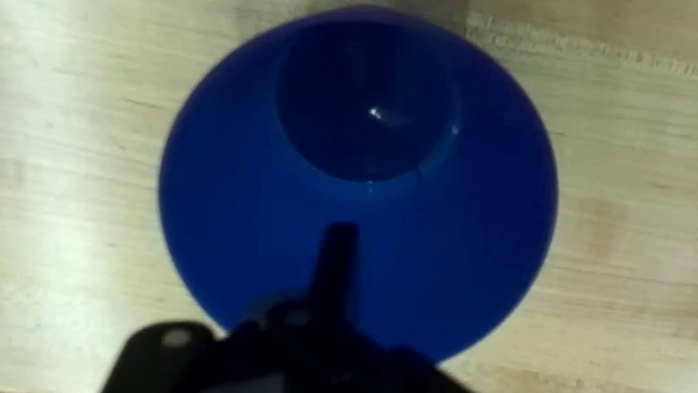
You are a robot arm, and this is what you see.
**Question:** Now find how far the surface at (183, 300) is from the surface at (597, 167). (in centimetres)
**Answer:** 16.6 cm

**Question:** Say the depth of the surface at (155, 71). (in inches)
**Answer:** 9.1 in

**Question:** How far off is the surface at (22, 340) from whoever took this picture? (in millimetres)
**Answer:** 278 mm

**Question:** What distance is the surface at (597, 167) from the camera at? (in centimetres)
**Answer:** 23.7 cm

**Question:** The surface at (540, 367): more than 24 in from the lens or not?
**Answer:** No

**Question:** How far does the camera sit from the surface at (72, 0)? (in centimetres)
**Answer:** 22.3 cm

